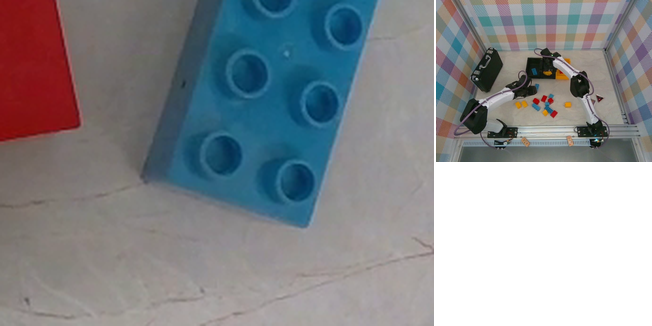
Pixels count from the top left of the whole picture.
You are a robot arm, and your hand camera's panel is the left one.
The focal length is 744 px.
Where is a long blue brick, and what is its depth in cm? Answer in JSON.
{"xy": [272, 51], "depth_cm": 14.4}
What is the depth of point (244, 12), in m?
0.141
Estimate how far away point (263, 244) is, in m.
0.167
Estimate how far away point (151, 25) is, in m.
0.154
